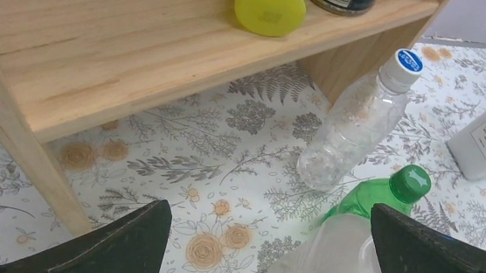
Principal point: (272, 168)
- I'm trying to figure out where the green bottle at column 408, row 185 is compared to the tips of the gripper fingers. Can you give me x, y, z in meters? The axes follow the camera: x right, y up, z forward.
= (0.118, 0.004, 0.143)
